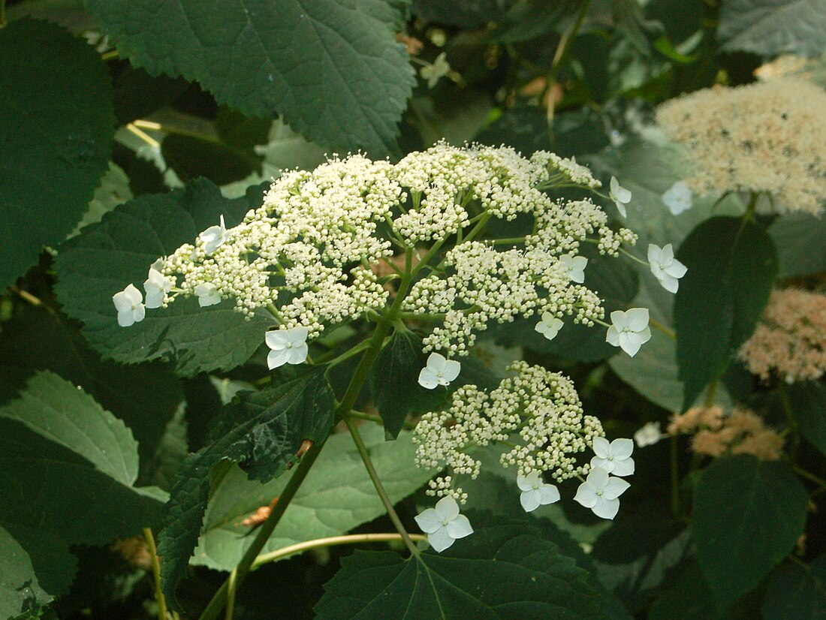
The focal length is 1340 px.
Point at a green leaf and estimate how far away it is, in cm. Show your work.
Pixel: (312, 501)
Opposite edges: (198, 543), (414, 454)
Size in the image = sqrt((414 - 198)**2 + (543 - 454)**2) = 234 px
Real size ~ 7.5 cm
Distance from the camera = focal length * real size / size in the image = 1340 * 7.5 / 234 = 42.9 cm
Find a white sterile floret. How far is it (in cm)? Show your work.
Pixel: (444, 524)
Opposite edges: (416, 522), (470, 524)
Size in the image = sqrt((470 - 416)**2 + (524 - 522)**2) = 54 px
Real size ~ 1.3 cm
Distance from the camera = focal length * real size / size in the image = 1340 * 1.3 / 54 = 32.3 cm
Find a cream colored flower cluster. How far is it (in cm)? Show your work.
Pixel: (512, 421)
Opposite edges: (416, 447), (598, 419)
Size in the image = sqrt((598 - 416)**2 + (447 - 419)**2) = 184 px
Real size ~ 4.5 cm
Distance from the camera = focal length * real size / size in the image = 1340 * 4.5 / 184 = 32.8 cm
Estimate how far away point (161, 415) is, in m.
0.438
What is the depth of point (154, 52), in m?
0.386
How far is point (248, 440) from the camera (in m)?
0.332
